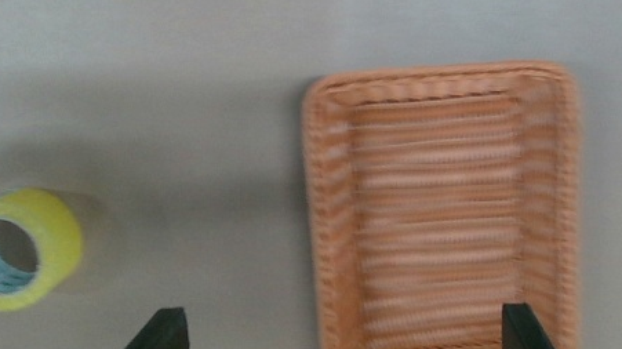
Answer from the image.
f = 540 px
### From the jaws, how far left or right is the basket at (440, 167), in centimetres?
Right: 7.5 cm.

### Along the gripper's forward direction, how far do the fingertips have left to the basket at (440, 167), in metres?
Approx. 0.377 m.

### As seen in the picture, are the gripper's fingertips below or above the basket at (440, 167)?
Below.

